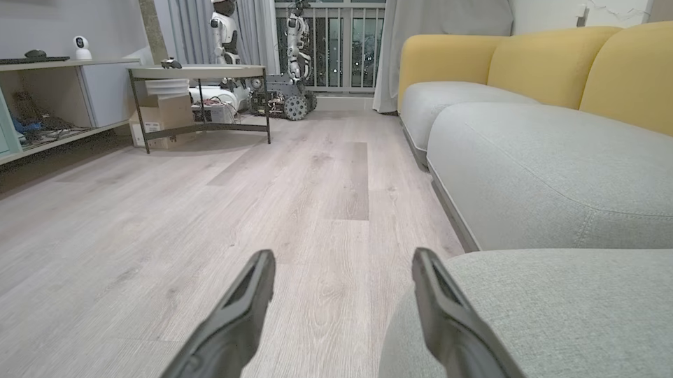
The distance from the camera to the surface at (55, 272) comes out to 0.94 m.
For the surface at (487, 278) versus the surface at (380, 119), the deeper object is the surface at (380, 119).
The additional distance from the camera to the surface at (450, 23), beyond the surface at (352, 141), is 0.77 m.
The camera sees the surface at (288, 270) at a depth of 0.95 m.
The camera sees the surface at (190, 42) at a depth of 3.26 m.
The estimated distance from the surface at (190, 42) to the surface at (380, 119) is 1.88 m.
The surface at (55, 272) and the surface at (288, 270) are 0.64 m apart.
